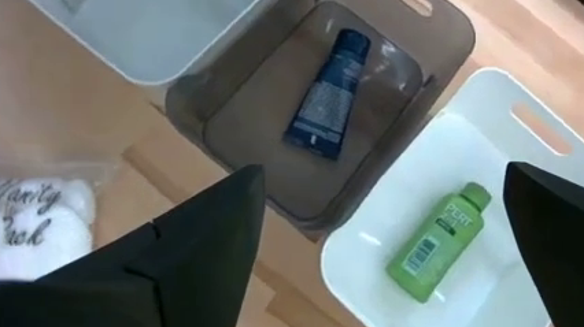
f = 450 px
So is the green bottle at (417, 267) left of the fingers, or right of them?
Right
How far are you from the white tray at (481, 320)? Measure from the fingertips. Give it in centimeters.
Approximately 27.8 cm
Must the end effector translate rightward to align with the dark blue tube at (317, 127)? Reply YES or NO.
NO
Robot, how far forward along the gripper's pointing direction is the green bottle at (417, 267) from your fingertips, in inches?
Approximately 6.5 in
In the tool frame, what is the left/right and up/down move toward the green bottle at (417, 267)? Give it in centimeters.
3.5 cm right; 16.1 cm down
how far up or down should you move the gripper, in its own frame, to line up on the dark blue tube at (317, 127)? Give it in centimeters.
8.0 cm down
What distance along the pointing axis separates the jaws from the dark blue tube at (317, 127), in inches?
Approximately 9.2 in
